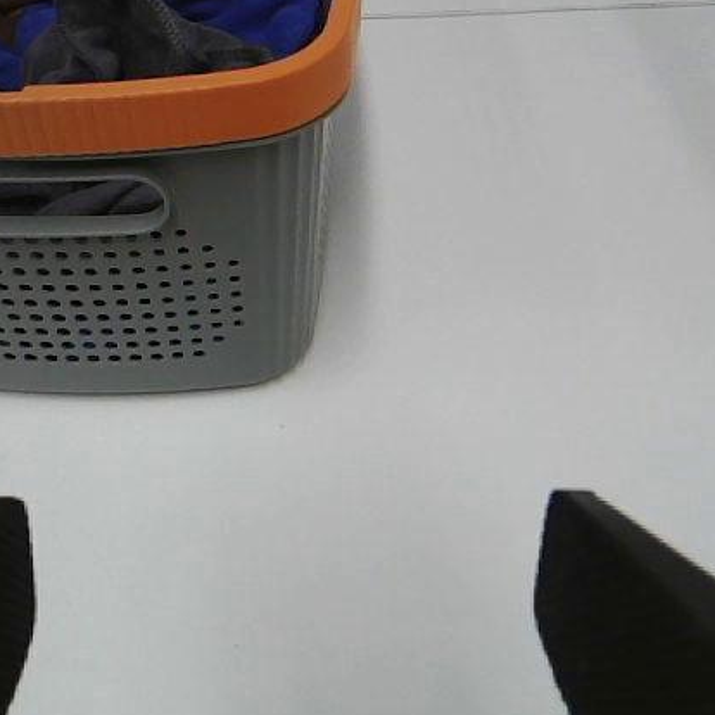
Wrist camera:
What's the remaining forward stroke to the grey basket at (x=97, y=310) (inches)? 10.3 in
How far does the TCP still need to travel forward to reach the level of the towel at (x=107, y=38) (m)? 0.396 m
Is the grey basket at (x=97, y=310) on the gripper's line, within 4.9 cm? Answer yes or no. no
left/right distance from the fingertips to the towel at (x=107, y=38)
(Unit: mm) 91 mm left
